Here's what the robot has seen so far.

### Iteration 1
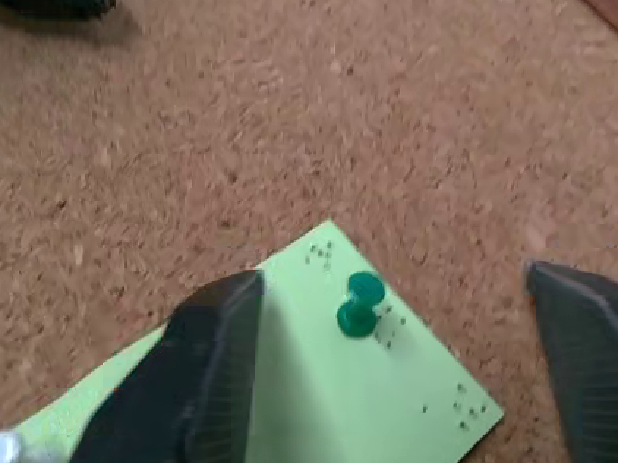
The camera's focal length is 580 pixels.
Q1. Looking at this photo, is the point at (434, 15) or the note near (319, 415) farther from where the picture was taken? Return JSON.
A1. {"value": "point at (434, 15)"}


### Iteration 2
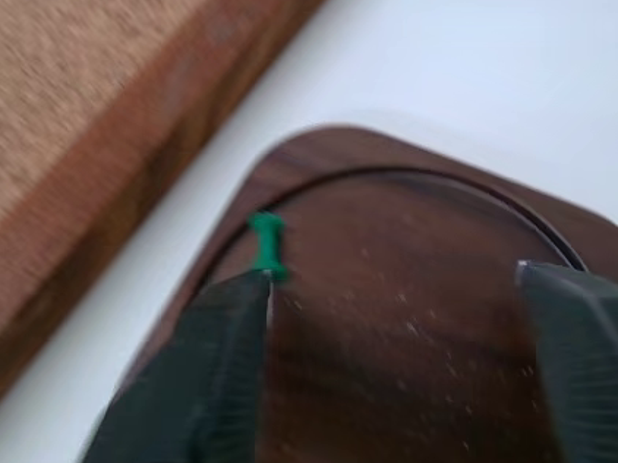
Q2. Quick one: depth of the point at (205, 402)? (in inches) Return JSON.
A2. {"value_in": 2.7}


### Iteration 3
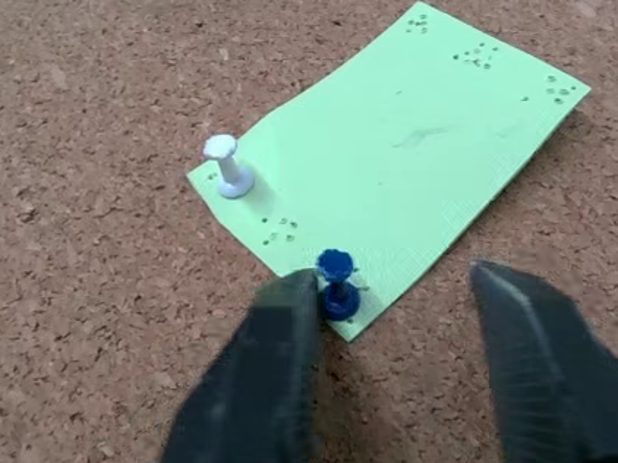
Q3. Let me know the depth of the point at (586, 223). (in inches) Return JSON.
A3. {"value_in": 4.5}

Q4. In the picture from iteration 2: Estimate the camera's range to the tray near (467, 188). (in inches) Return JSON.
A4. {"value_in": 4.7}


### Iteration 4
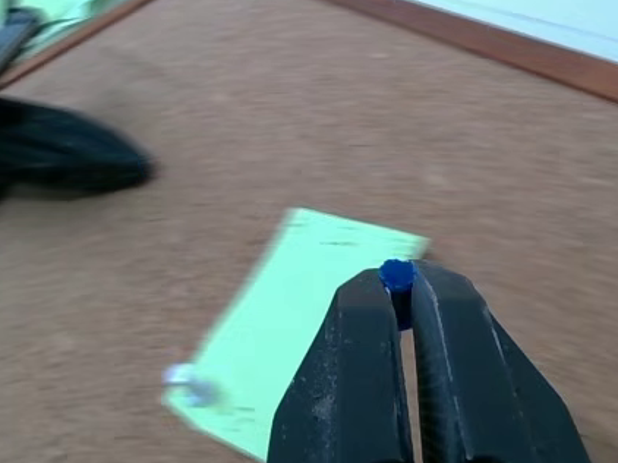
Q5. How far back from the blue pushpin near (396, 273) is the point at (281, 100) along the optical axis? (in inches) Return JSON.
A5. {"value_in": 6.1}


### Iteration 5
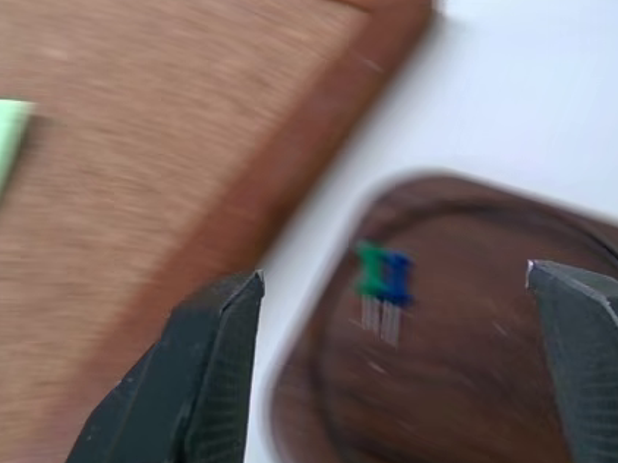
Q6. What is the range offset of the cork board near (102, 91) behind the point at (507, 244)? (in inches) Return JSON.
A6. {"value_in": 2.3}

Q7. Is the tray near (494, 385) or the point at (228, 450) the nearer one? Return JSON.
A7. {"value": "point at (228, 450)"}

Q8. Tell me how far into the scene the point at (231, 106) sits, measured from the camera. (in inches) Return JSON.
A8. {"value_in": 7.8}

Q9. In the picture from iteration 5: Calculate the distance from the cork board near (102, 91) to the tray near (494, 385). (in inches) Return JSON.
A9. {"value_in": 6.5}

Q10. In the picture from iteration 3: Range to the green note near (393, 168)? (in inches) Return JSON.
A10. {"value_in": 4.8}

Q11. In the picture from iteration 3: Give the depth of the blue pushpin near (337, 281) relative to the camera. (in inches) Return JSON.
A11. {"value_in": 3.9}

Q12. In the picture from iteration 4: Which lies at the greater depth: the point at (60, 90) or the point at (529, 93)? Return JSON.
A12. {"value": "point at (60, 90)"}

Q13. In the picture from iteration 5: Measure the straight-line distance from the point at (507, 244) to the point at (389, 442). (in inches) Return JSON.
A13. {"value_in": 2.4}

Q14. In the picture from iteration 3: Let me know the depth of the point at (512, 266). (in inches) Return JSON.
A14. {"value_in": 4.3}

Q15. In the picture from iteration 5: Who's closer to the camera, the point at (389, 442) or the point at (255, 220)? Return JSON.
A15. {"value": "point at (389, 442)"}

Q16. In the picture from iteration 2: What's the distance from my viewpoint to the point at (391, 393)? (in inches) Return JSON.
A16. {"value_in": 4.1}

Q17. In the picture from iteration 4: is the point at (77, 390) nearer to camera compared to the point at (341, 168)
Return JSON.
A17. {"value": true}

